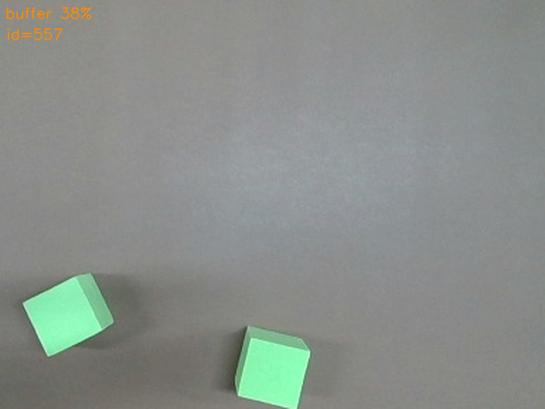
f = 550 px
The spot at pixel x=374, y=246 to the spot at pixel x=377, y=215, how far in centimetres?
3

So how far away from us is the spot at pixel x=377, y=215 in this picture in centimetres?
60

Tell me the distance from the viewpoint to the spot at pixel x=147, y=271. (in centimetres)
57

